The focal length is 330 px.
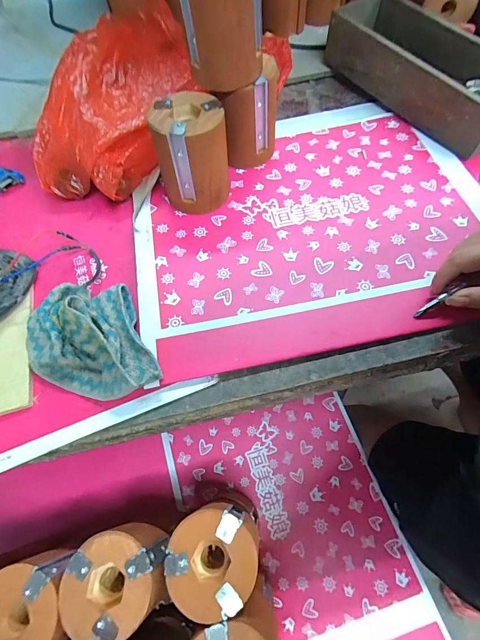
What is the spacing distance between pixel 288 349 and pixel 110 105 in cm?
35.7

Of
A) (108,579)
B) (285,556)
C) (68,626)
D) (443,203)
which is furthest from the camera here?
(285,556)

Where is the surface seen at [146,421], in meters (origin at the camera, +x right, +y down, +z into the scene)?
(-0.085, 0.092, 0.297)

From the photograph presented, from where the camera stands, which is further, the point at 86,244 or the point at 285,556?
the point at 285,556

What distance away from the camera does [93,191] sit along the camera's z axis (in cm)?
42.3

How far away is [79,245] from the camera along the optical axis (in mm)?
380

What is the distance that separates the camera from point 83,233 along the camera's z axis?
1.314 feet

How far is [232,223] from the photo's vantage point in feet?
1.291

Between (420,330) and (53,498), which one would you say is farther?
(53,498)

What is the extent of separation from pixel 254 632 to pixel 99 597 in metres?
0.134

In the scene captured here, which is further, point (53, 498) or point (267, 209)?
point (53, 498)

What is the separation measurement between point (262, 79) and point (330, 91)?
22.3 centimetres

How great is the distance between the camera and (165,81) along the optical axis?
412mm

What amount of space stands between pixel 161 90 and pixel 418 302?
0.397 metres

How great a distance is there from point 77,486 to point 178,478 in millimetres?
147

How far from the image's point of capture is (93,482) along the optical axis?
1.577 ft

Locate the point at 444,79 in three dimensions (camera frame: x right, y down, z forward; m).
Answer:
(0.249, -0.292, 0.396)

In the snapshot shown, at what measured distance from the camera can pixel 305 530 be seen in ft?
1.464

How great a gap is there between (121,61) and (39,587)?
1.866 ft

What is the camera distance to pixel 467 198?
1.282 feet

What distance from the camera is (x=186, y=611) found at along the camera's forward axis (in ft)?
0.863

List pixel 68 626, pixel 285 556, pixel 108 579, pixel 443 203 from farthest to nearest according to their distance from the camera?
pixel 285 556 > pixel 443 203 > pixel 108 579 > pixel 68 626

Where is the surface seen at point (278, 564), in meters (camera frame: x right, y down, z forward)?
(0.051, 0.325, 0.433)
